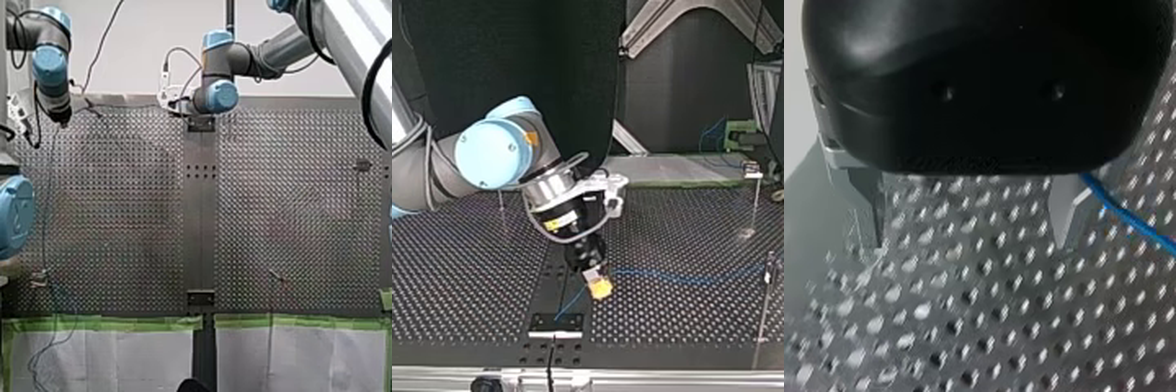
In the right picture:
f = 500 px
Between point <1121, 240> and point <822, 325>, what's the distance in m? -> 0.191
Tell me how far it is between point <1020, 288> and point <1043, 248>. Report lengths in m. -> 0.030
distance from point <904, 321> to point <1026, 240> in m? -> 0.091
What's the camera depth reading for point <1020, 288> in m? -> 0.299
